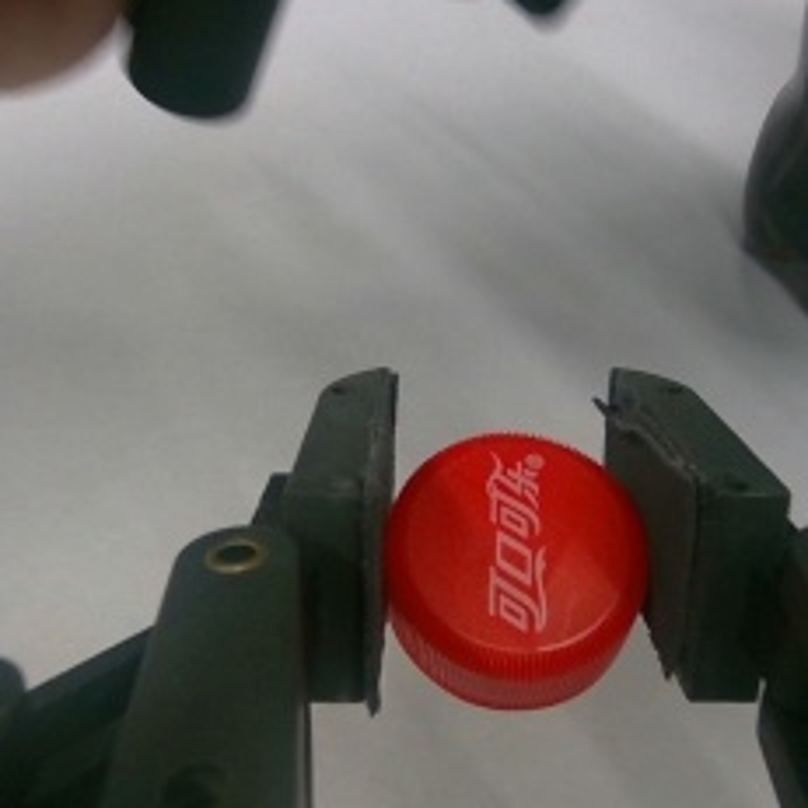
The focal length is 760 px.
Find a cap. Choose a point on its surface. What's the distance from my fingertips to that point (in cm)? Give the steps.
Where the fingertips would meet: at (492, 431), depth ~ 11.2 cm
Cap: at (519, 568), depth ~ 8.1 cm
Ahead = object depth - fingertip depth = 8.1 - 11.2 = -3.1 cm
Right of the fingertips ~ 0.0 cm
Down from the fingertips ~ 1.3 cm
Distance = sqrt(ahead**2 + right**2 + down**2) = sqrt((-3.1)**2 + 0.0**2 + 1.3**2) = 3.4 cm
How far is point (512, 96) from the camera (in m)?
0.214
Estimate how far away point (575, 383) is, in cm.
16.7
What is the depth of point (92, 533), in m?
0.162
